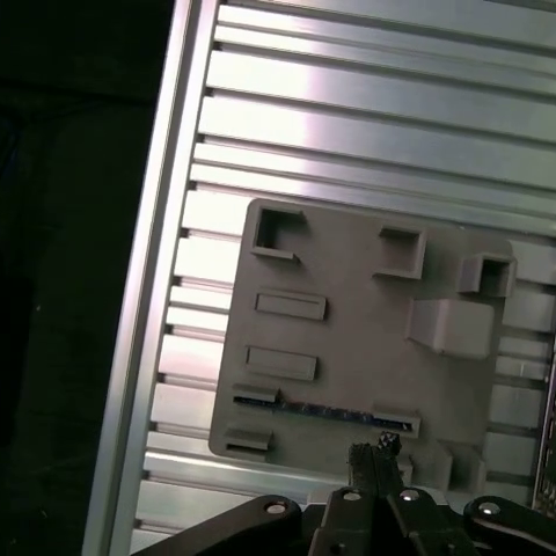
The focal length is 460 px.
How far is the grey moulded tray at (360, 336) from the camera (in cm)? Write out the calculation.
True span ≈ 21.6 cm
Edge pixels: (229, 323), (495, 365)
Apparent span = √((495 - 229)² + (365 - 323)²) = 269 px
Depth = focal length · true span / apparent span = 460 · 21.6 / 269 = 36.9 cm
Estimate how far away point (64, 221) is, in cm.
117.8
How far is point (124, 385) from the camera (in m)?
0.369
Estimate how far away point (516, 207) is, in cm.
38.0
